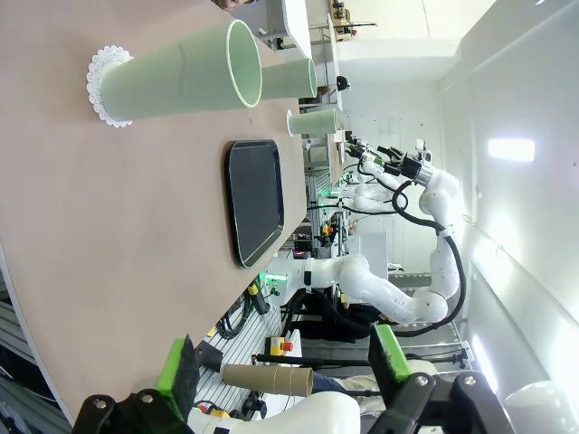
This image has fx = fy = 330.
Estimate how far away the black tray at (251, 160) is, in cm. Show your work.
Actual span ≈ 26.2 cm
Edge pixels: (250, 141), (260, 257)
Span in pixels = √((260 − 250)² + (257 − 141)²) = 116 px
Distance from the camera = focal length × actual span / span in pixels = 330 × 26.2 / 116 = 74.5 cm
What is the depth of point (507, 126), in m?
2.72
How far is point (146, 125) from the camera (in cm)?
36.5
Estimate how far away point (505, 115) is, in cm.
273.1
